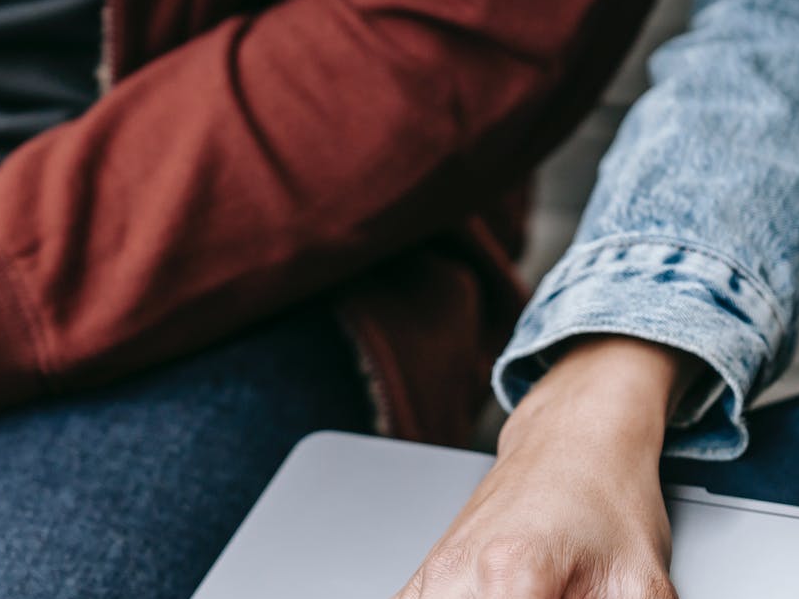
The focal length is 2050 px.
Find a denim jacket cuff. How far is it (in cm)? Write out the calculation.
Pixel: (660, 316)
Edges: (536, 297), (773, 361)
Size in the image = √((773 − 536)² + (361 − 297)²) = 245 px
Actual size ≈ 9.7 cm
Depth = focal length × actual size / size in the image = 2050 × 9.7 / 245 = 81.2 cm
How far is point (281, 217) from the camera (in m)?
0.949
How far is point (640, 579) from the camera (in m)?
0.717
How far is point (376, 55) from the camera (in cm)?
94.0
